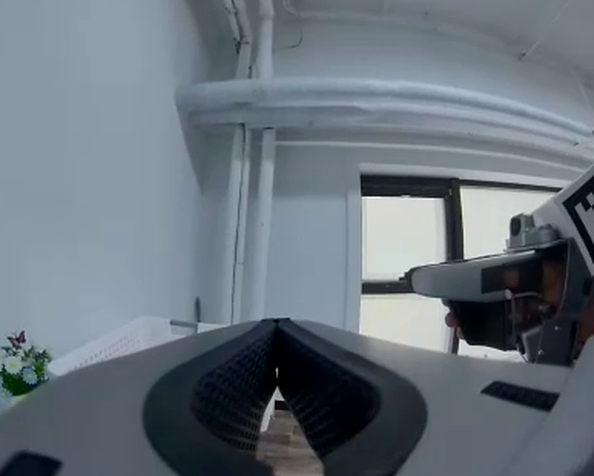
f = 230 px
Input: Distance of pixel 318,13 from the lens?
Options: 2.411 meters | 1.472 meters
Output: 1.472 meters
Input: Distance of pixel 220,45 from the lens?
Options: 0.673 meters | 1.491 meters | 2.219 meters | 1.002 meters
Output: 1.491 meters
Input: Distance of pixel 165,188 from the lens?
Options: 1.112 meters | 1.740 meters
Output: 1.112 meters
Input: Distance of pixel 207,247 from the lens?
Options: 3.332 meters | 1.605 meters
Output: 1.605 meters
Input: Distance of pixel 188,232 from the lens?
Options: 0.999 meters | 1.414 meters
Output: 1.414 meters
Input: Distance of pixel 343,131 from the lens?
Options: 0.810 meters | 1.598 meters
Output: 1.598 meters
